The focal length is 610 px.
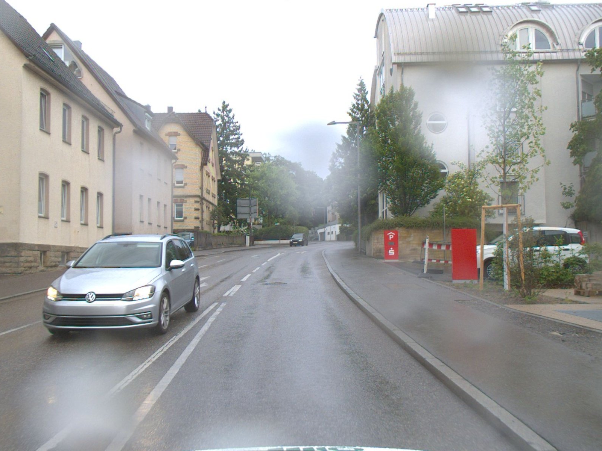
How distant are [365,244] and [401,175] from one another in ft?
25.7

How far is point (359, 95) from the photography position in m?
48.2

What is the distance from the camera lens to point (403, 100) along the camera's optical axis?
3363 centimetres

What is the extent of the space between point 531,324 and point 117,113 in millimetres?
29655

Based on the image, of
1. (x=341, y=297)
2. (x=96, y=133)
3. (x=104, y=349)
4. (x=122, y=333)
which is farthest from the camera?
(x=96, y=133)

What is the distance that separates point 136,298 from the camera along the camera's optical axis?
8877mm

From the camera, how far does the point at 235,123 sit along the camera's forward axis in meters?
75.3

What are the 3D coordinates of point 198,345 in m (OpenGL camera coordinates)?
(-1.39, -1.54, -8.20)

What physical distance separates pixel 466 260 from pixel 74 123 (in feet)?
57.0

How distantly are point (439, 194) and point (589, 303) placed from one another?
79.6 ft

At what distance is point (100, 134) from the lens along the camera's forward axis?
29.5 m

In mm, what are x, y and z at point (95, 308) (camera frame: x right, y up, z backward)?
(-2979, -1149, -8721)

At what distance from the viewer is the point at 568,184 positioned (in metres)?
35.3

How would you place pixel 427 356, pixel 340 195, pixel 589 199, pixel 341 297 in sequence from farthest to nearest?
pixel 340 195, pixel 589 199, pixel 341 297, pixel 427 356

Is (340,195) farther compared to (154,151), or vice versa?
(340,195)

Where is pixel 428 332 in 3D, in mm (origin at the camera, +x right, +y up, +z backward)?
(1755, -1405, -8405)

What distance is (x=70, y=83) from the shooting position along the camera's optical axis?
25346mm

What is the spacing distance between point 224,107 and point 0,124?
5551 centimetres

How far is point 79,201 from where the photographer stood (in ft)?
84.9

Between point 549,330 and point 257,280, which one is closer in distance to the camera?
point 549,330

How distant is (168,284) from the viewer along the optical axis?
908 centimetres

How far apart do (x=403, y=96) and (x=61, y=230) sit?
19293 mm

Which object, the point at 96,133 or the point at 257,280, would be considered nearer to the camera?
the point at 257,280
